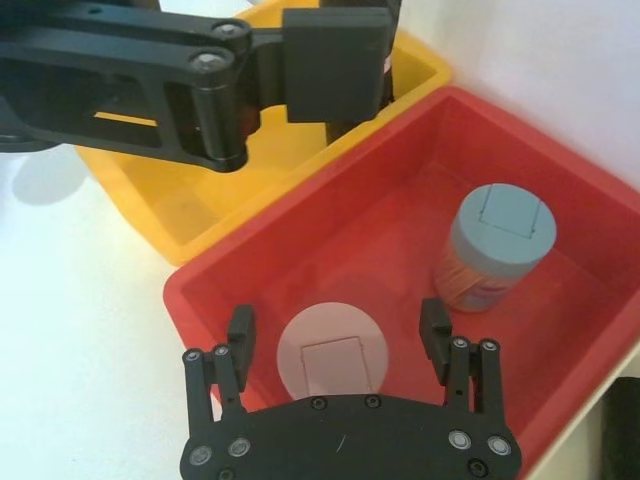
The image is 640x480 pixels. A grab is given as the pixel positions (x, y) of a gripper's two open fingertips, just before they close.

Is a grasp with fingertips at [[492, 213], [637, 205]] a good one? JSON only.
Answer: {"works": false, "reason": "finger_hits_object"}

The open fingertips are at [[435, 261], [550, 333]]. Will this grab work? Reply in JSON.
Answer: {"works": false, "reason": "slips"}

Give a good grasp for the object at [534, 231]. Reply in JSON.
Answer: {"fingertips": [[435, 215], [544, 284]]}

